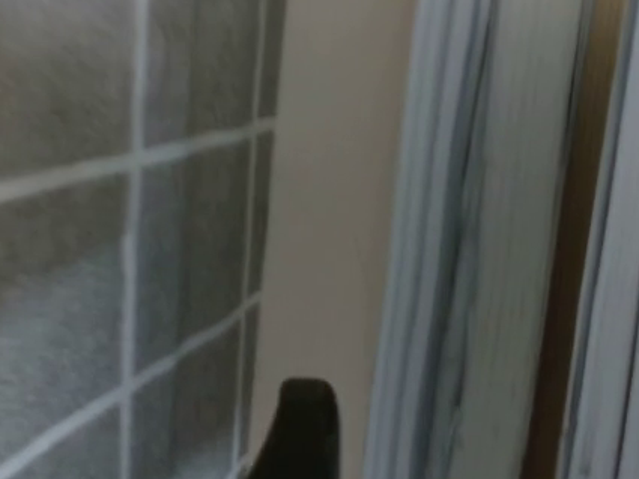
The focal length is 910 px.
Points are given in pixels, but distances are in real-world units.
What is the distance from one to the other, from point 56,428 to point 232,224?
63 millimetres

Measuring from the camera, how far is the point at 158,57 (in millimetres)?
150

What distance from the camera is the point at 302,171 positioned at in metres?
0.20

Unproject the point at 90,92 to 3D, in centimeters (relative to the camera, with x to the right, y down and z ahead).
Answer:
(-3.4, -2.2, 13.4)

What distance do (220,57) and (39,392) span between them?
0.239 ft

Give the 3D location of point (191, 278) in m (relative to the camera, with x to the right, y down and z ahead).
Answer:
(-0.024, 0.008, 0.173)

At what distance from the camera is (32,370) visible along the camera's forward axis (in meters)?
0.13

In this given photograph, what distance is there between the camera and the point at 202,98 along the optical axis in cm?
16.7

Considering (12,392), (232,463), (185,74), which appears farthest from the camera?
(232,463)

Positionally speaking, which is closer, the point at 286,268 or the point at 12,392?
the point at 12,392

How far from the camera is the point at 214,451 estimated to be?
19.5 cm

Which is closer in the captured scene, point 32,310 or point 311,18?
point 32,310

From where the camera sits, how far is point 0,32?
0.11 m

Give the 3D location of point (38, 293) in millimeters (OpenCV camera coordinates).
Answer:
(-40, 8, 129)

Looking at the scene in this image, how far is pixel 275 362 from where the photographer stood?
0.694 feet

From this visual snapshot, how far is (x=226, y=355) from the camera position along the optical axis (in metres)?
0.19

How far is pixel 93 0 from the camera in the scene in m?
0.13

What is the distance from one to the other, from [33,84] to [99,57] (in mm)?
16

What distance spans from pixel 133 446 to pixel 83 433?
18 mm

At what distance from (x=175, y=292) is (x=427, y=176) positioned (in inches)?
2.15

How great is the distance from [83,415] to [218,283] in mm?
48

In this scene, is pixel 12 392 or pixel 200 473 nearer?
pixel 12 392

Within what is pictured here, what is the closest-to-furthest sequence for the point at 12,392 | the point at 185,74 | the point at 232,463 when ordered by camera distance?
1. the point at 12,392
2. the point at 185,74
3. the point at 232,463
